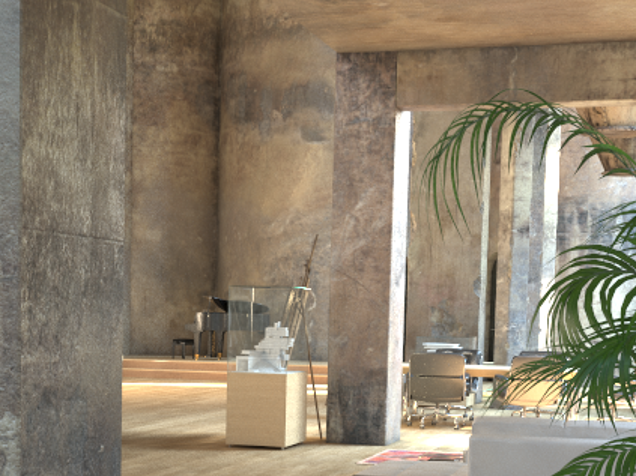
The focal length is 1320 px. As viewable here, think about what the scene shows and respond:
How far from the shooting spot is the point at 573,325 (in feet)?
11.0

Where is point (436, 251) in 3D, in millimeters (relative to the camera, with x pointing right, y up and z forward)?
(1772, -223, 20062)

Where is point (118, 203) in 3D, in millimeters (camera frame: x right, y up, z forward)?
(-1007, 170, 6704)

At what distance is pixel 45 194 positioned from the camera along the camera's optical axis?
5933 mm

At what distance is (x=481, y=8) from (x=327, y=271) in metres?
16.0

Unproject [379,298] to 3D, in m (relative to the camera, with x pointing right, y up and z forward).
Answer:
(0.61, -0.60, 13.13)

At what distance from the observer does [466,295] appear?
65.3 ft

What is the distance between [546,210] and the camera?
23.5 m

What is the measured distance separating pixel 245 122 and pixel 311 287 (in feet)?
12.6

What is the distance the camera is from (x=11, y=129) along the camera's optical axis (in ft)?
18.8

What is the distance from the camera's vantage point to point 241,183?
28276mm

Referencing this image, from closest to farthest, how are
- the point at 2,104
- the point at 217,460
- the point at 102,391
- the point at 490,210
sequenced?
the point at 2,104, the point at 102,391, the point at 217,460, the point at 490,210

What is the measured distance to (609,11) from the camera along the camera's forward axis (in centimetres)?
1148

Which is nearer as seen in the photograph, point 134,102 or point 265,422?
point 265,422

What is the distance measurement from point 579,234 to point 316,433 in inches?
507

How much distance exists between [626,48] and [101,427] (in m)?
7.79

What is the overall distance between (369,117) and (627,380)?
1028 cm

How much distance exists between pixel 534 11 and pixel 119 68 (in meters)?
5.62

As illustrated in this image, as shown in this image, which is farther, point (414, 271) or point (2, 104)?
point (414, 271)

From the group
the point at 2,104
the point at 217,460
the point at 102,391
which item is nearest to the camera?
the point at 2,104

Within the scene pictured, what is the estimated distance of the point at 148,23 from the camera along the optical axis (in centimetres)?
2891

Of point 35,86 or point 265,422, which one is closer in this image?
point 35,86

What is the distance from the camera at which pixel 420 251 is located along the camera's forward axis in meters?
20.1
